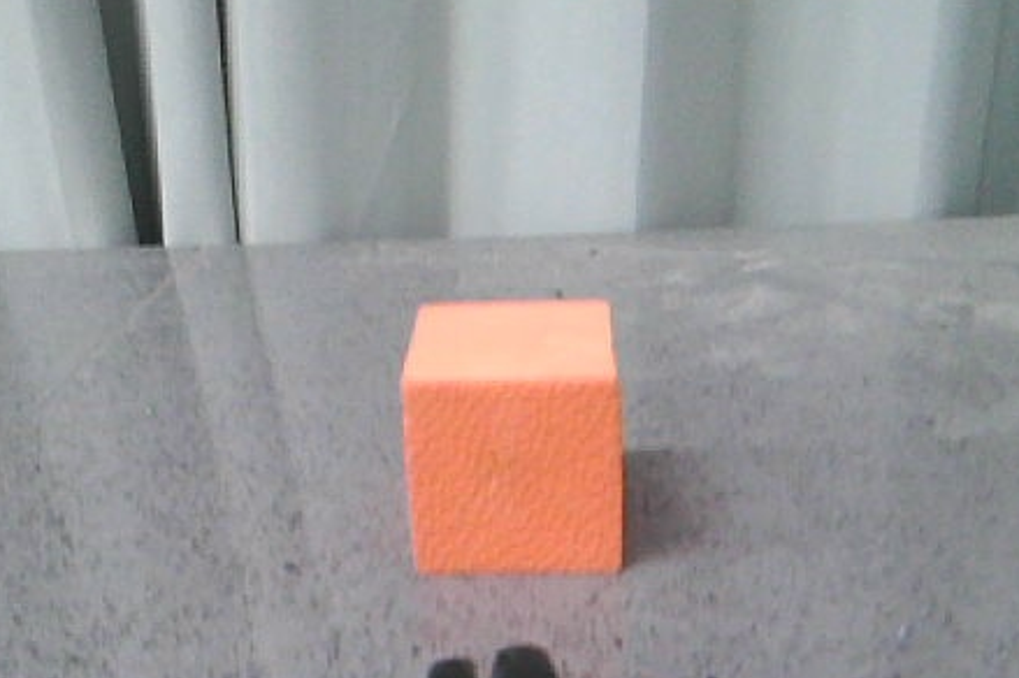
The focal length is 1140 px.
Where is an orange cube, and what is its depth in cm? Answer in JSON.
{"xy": [509, 386], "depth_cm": 30.2}
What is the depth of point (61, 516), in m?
0.371
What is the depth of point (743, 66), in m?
0.636
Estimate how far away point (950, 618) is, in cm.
29.8
